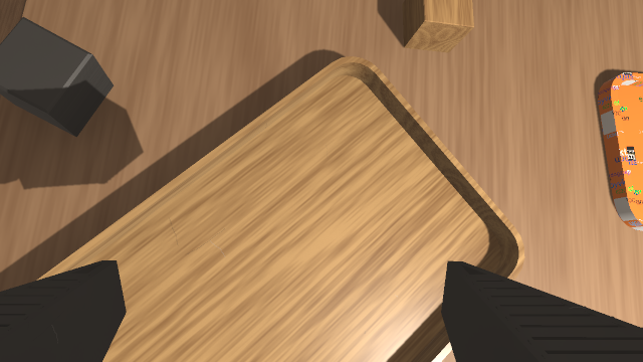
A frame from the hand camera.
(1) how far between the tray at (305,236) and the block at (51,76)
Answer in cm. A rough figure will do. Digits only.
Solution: 17
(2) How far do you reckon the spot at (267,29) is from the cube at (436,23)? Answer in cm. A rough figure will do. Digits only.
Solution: 12
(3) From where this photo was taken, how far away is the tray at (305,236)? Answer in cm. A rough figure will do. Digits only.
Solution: 27
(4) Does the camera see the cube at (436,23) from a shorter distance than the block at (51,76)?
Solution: no
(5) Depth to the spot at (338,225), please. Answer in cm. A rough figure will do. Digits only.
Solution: 27
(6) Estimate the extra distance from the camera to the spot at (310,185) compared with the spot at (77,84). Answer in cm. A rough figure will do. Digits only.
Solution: 5
